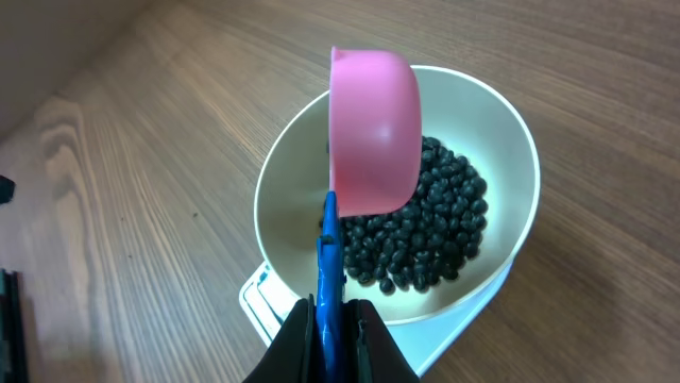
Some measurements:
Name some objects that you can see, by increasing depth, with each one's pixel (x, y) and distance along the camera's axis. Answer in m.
black bean: [436, 239]; 0.224 m
black bean: [418, 239]; 0.224 m
black bean: [398, 256]; 0.225 m
white bowl: [466, 115]; 0.225 m
black bean: [398, 280]; 0.225 m
black bean: [440, 225]; 0.225 m
black bean: [407, 271]; 0.225 m
black bean: [386, 285]; 0.227 m
black bean: [479, 206]; 0.228 m
black bean: [479, 184]; 0.232 m
black bean: [426, 178]; 0.240 m
white kitchen scale: [265, 299]; 0.291 m

